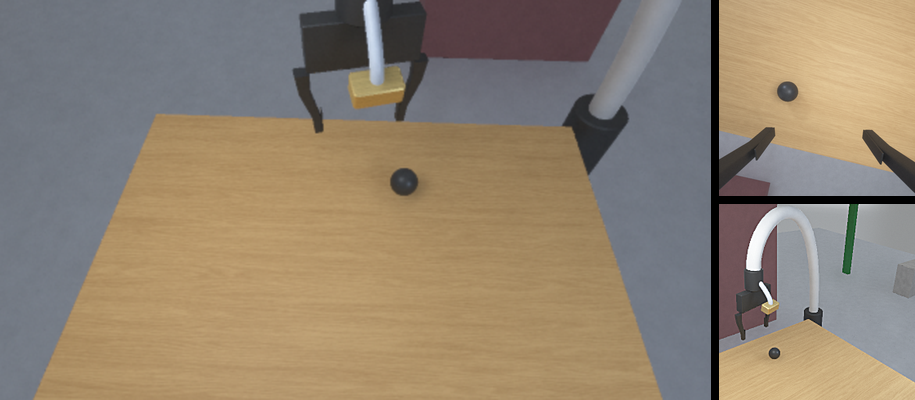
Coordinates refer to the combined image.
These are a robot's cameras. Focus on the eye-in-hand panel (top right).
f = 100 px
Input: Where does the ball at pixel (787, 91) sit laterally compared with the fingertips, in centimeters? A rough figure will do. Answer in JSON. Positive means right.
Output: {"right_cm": -6}
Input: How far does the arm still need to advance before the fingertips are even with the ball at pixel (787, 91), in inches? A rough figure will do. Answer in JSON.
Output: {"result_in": 3}
